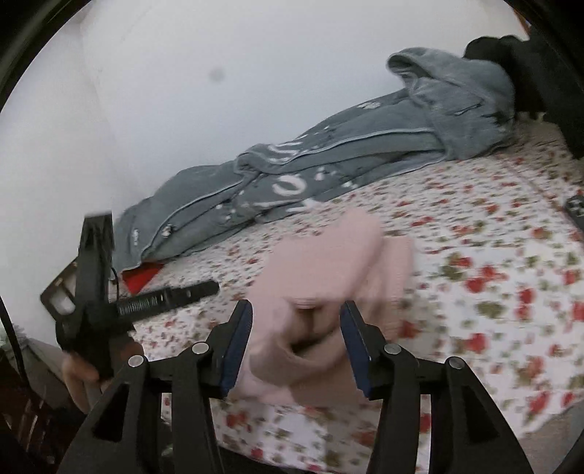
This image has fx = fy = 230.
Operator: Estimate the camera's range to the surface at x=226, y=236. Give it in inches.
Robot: around 31.5 in
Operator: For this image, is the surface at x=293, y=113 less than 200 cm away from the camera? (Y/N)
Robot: Y
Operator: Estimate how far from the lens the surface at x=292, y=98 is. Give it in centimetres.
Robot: around 78.6 cm
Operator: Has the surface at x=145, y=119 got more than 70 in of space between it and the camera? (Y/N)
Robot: N
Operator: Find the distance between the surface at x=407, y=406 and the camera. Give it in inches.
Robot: around 1.9 in
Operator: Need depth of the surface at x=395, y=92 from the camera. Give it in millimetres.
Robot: around 658 mm
